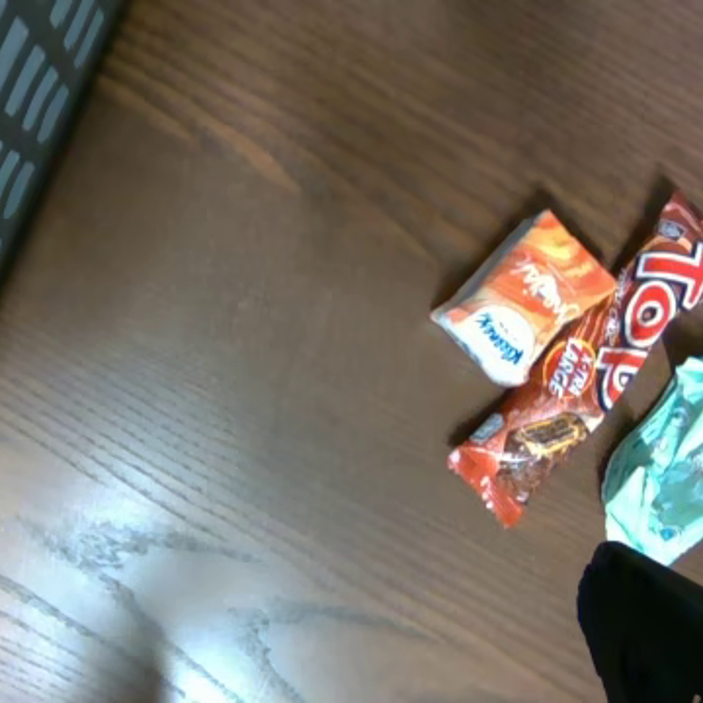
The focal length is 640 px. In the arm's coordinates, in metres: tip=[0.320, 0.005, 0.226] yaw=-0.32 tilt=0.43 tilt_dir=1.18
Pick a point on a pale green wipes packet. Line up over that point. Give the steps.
Pale green wipes packet: pixel (684, 459)
Going straight down, the gripper lands at: (255, 404)
Gap right in the picture ≈ 0.207 m
Gap up in the picture ≈ -0.022 m
Picture right, in the arm's axes = (cos(yaw), sin(yaw)) = (cos(-0.32), sin(-0.32)) = (0.949, -0.315)
Picture up, in the arm's axes = (-sin(yaw), cos(yaw)) = (0.315, 0.949)
Move = gap right × picture right + gap up × picture up = 0.207 × (0.949, -0.315) + (-0.022) × (0.315, 0.949) = (0.190, -0.086) m
Target = tip + move = (0.320, 0.005) + (0.190, -0.086) = (0.510, -0.081) m
Length of the move = √(0.190² + (-0.086)²) = 0.209 m
Lined up to begin with (within 0.02 m)? 0.209 ≥ 0.02, so no
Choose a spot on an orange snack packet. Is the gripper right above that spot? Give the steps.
Orange snack packet: pixel (539, 282)
Going straight down, the gripper lands at: (255, 404)
Gap right in the picture ≈ 0.131 m
Gap up in the picture ≈ 0.062 m
Picture right, in the arm's axes = (cos(yaw), sin(yaw)) = (cos(-0.32), sin(-0.32)) = (0.949, -0.315)
Picture up, in the arm's axes = (-sin(yaw), cos(yaw)) = (0.315, 0.949)
Move = gap right × picture right + gap up × picture up = 0.131 × (0.949, -0.315) + 0.062 × (0.315, 0.949) = (0.144, 0.018) m
Target = tip + move = (0.320, 0.005) + (0.144, 0.018) = (0.464, 0.023) m
Length of the move = √(0.144² + 0.018²) = 0.145 m
Lined up (within 0.02 m)? 0.145 ≥ 0.02, so no
